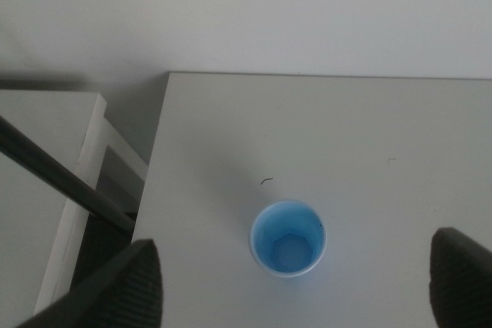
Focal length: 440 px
In this photo, which way must the cup travel vertically to reach the dark bar: up or down? -> Up
Is the claw currently positioned left of the dark bar? Return a boolean. -> False
Which side of the cup is the dark bar on in the image, left or right? -> Left
After a forward step of 70 centimeters, would the gripper's fingertips sit short of the cup? Return a boolean. -> False
Would a 10 centimeters forward shift leave the gripper's fingertips short of the dark bar? Return a boolean. -> True
